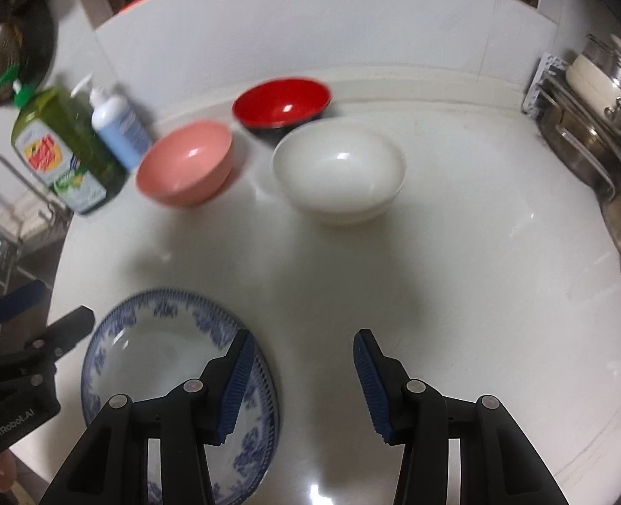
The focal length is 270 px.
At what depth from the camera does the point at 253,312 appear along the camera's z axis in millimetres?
232

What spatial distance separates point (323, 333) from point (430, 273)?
4.55 inches

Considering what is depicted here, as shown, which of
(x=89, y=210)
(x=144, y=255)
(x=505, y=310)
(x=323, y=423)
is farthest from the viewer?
(x=89, y=210)

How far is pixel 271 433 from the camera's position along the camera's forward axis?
161mm

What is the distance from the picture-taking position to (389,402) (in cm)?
6.8

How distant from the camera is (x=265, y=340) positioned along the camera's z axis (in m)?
0.220

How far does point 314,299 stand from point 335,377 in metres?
0.071

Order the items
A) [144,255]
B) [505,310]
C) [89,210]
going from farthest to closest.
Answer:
[89,210] > [144,255] > [505,310]

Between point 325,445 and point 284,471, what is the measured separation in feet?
0.141

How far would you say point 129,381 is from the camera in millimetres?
196

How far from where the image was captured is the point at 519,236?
24.4 cm

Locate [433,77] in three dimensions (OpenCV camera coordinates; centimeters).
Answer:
(20.3, -28.9, 33.2)

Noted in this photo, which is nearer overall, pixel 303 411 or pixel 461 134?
pixel 303 411

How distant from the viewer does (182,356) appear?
204 mm

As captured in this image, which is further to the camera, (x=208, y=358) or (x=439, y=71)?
(x=439, y=71)

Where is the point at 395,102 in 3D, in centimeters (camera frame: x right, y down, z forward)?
(13.7, -24.2, 36.5)

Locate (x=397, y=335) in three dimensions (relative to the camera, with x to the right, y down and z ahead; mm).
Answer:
(75, 71, 212)

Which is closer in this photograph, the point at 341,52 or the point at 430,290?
the point at 430,290

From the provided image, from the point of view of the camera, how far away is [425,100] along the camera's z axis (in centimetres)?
36.7

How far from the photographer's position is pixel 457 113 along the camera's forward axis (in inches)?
13.86

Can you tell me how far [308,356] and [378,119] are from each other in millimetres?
326

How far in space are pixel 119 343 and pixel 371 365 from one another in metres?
0.249
